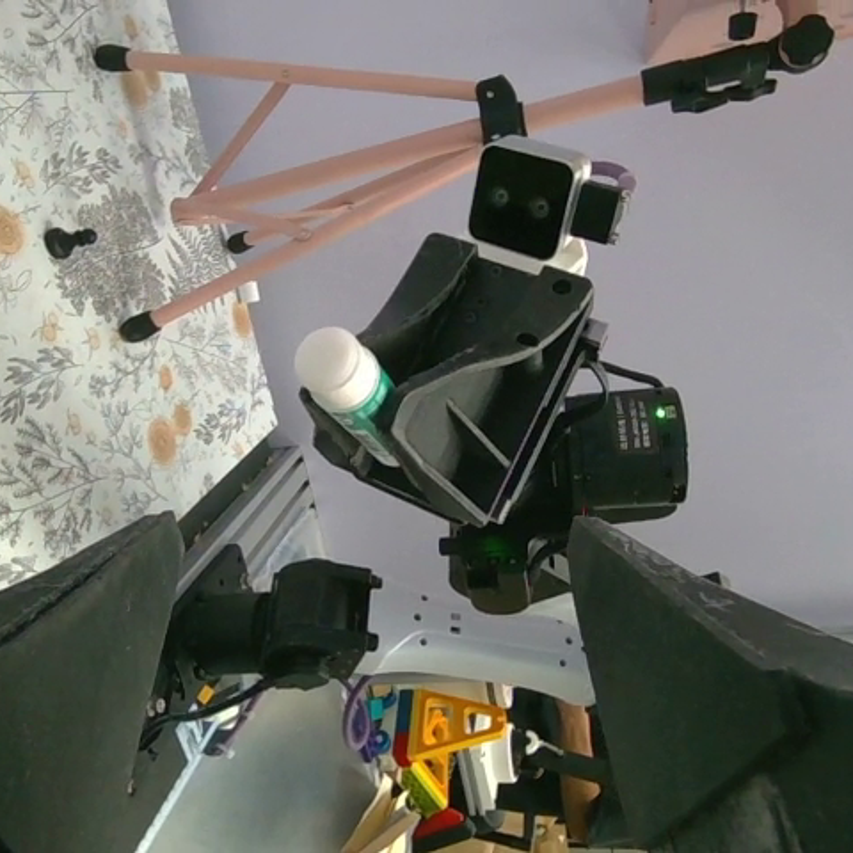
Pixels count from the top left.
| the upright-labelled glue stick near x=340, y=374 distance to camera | 19.1 cm |
